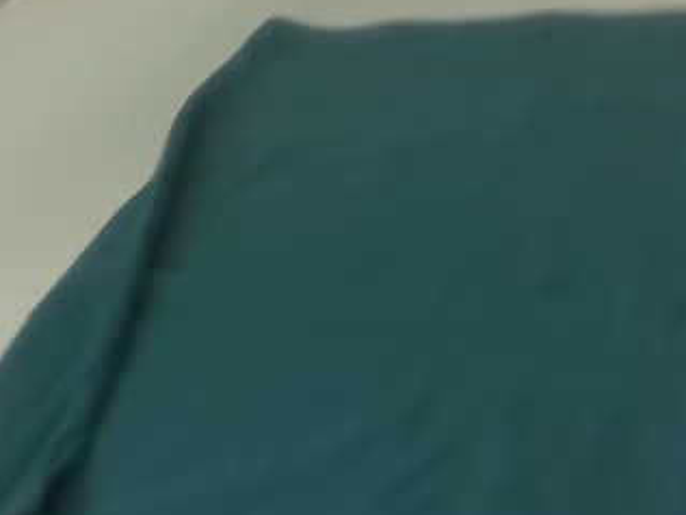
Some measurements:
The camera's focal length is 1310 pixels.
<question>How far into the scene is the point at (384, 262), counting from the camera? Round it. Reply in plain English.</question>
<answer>Looking through the camera, the point at (384, 262) is about 54 centimetres away.</answer>
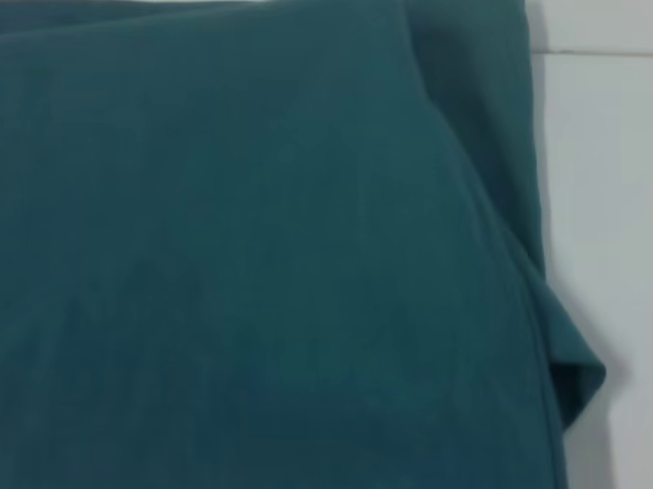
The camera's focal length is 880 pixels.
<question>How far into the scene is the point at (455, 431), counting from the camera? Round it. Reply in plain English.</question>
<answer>Looking through the camera, the point at (455, 431) is about 22 centimetres away.</answer>
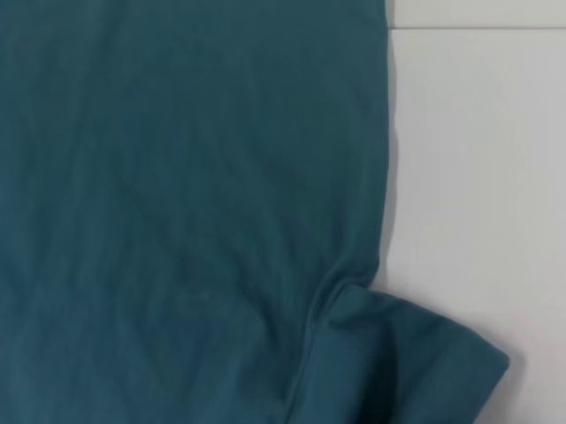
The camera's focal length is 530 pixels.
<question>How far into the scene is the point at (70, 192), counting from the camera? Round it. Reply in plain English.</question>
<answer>Looking through the camera, the point at (70, 192) is about 28 centimetres away.</answer>
